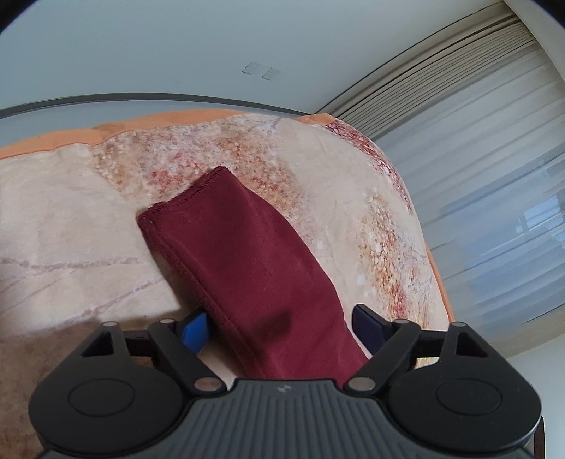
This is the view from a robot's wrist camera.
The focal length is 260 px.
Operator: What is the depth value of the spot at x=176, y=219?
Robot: Looks like 0.124 m.
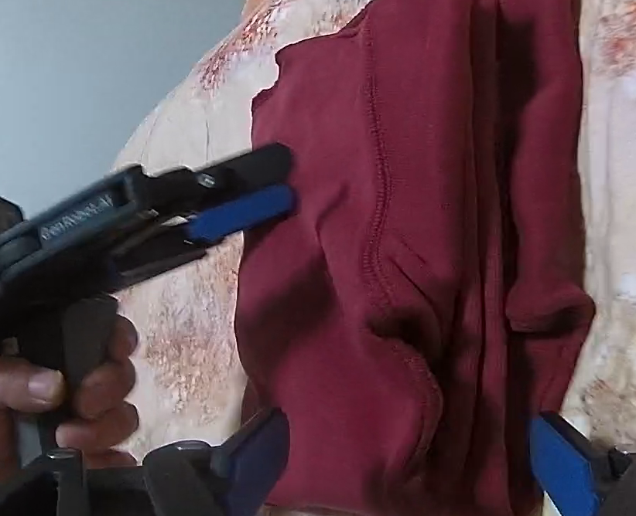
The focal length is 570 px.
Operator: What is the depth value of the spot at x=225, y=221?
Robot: Looks like 0.277 m.
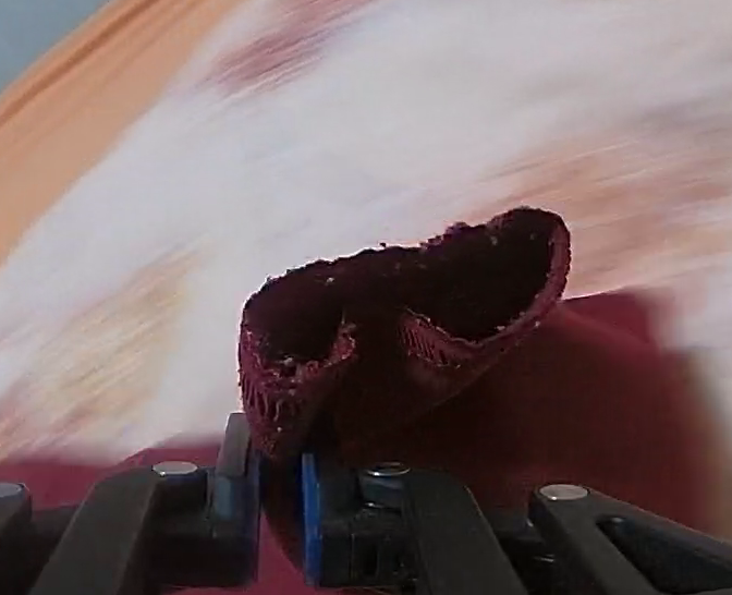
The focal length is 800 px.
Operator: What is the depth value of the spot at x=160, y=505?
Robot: Looks like 0.092 m.
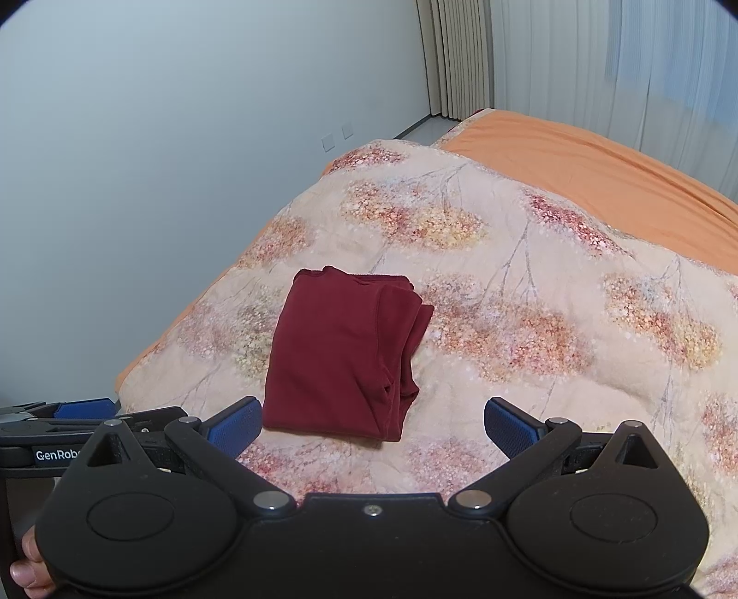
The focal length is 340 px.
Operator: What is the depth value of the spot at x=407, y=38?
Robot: Looks like 1.785 m.
